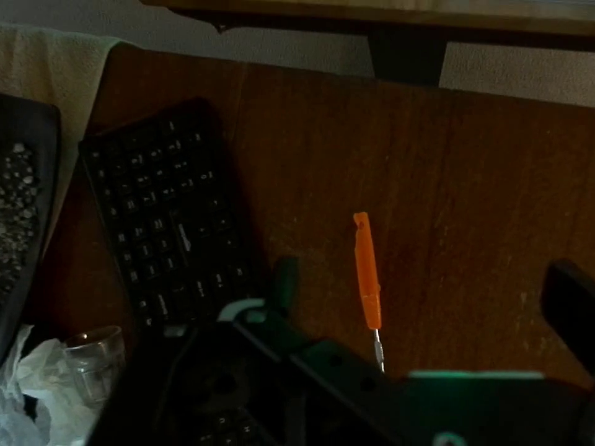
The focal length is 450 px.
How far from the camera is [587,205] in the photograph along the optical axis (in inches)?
14.51

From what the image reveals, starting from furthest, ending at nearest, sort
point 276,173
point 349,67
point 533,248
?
point 349,67
point 276,173
point 533,248

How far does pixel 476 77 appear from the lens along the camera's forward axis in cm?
109.1

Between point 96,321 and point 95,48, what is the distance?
0.902 ft

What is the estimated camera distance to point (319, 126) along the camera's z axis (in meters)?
0.425

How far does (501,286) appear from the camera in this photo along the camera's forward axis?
15.08 inches

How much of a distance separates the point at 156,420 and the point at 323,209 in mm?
346

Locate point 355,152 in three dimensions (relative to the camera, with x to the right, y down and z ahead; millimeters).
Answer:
(54, -65, 416)

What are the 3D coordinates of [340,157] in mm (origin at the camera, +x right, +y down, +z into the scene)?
(40, -61, 419)

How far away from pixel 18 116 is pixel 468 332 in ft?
1.543

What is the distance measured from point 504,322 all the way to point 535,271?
0.052m

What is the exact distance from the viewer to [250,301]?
0.418 metres

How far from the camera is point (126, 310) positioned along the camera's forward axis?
0.464m

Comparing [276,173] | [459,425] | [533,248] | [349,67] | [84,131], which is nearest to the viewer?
[459,425]

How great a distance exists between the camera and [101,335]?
446 millimetres

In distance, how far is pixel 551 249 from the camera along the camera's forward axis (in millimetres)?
374

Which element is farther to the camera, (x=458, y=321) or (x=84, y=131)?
(x=84, y=131)

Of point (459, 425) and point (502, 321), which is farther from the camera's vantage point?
point (502, 321)

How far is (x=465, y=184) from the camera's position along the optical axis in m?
0.392

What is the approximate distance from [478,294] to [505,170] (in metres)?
0.111

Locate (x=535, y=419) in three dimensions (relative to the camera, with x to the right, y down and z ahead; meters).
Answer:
(0.044, 0.036, 0.081)

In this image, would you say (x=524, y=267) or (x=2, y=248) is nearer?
(x=524, y=267)

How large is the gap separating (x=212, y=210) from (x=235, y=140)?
72 mm
